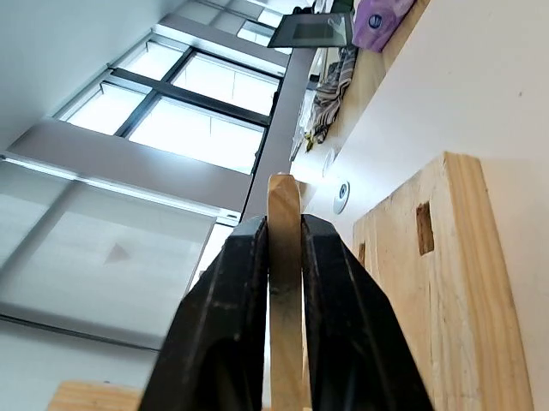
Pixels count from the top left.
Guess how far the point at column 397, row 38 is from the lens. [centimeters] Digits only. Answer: 42.0
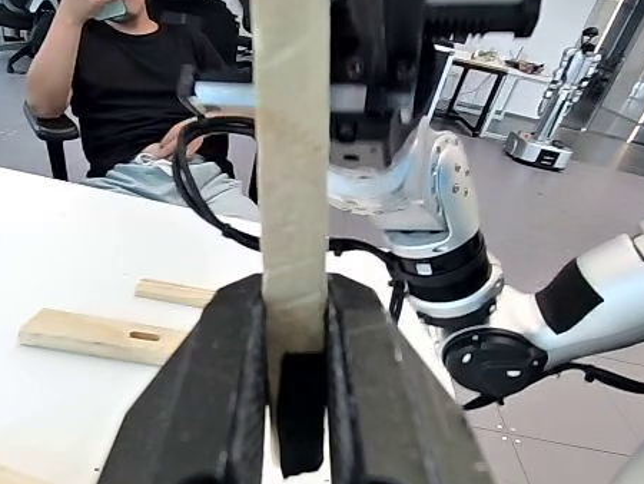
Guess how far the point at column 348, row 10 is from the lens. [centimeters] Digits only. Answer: 13.3
